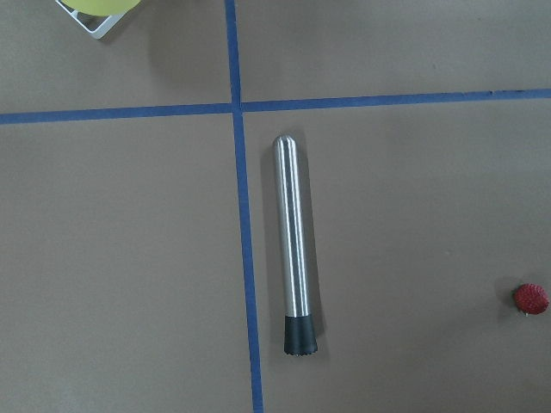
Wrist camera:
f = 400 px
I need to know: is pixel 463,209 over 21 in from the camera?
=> No.
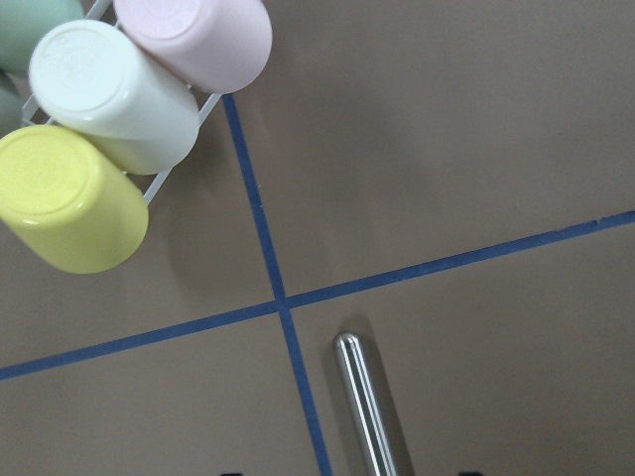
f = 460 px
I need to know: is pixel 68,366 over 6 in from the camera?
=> Yes.
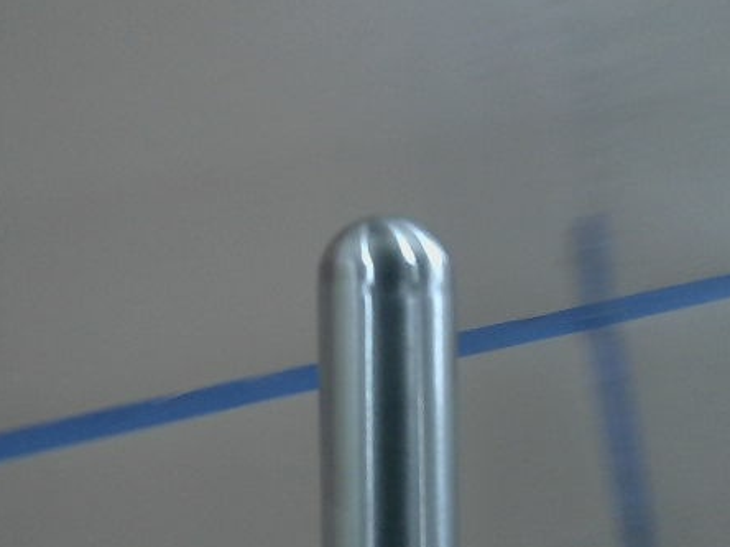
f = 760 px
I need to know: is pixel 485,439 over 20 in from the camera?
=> No.
